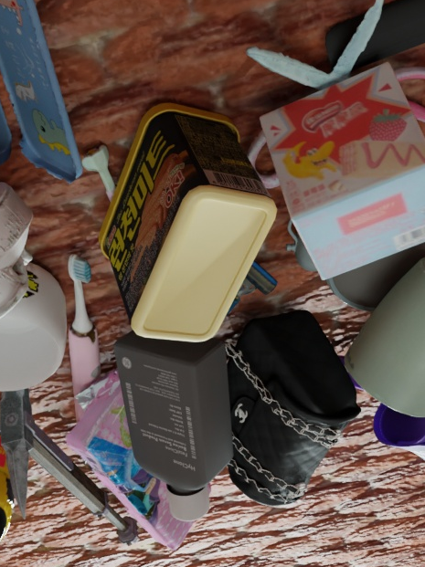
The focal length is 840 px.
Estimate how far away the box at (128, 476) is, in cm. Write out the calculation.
Opposite edges: (90, 386), (172, 550)
Real size across the view ≈ 17.7 cm
Apparent size = √((172 - 90)² + (550 - 386)²) = 183 px
Depth = focal length × real size / apparent size = 840 × 17.7 / 183 = 81.2 cm
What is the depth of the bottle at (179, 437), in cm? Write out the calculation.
Opposite edges: (168, 340), (182, 521)
Real size across the view ≈ 15.4 cm
Apparent size = √((182 - 168)² + (521 - 340)²) = 182 px
Depth = focal length × real size / apparent size = 840 × 15.4 / 182 = 71.1 cm
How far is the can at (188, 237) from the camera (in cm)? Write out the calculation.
Opposite edges: (225, 116), (139, 336)
Real size across the view ≈ 16.2 cm
Apparent size = √((225 - 139)² + (336 - 116)²) = 236 px
Depth = focal length × real size / apparent size = 840 × 16.2 / 236 = 57.7 cm
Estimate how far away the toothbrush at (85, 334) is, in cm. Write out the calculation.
Opposite edges: (74, 254), (76, 397)
Real size across the view ≈ 12.3 cm
Apparent size = √((76 - 74)² + (397 - 254)²) = 143 px
Depth = focal length × real size / apparent size = 840 × 12.3 / 143 = 72.3 cm
